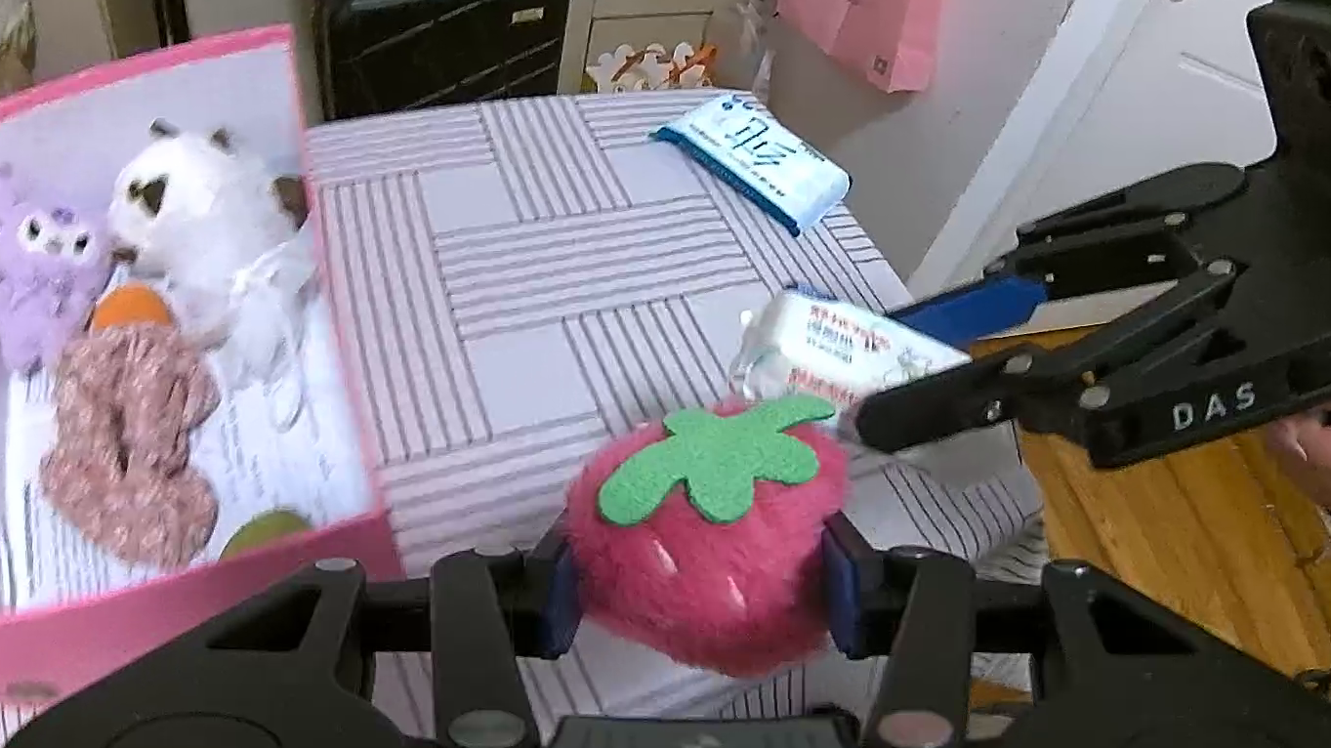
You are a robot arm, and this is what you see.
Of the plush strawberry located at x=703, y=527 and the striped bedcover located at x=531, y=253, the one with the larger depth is the striped bedcover.
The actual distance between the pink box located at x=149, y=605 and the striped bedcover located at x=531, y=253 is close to 11.0 inches.
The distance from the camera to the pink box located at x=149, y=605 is 6.0 inches.
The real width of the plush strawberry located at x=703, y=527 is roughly 1.8 inches.
